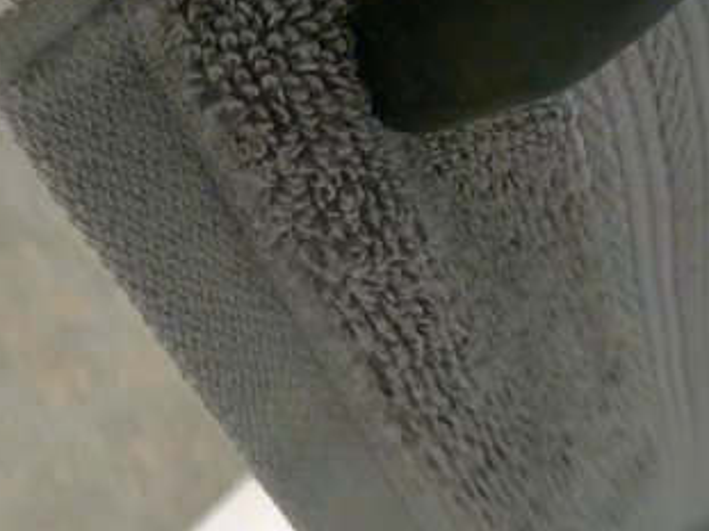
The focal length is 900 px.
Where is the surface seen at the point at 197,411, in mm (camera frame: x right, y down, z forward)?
(-118, 108, 676)

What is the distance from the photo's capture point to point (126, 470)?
25.79 inches

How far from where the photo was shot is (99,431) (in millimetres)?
645

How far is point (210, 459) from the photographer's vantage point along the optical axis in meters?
0.681

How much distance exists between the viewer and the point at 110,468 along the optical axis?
650mm

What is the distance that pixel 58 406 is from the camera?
63.3 cm

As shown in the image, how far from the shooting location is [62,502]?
25.07 inches

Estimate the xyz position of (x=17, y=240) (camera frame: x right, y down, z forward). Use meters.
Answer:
(-0.237, -0.018, 0.616)

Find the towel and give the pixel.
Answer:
[270, 146]

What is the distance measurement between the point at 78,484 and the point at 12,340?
113 mm

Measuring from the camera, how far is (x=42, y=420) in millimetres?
629

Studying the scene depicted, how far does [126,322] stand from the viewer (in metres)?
0.651
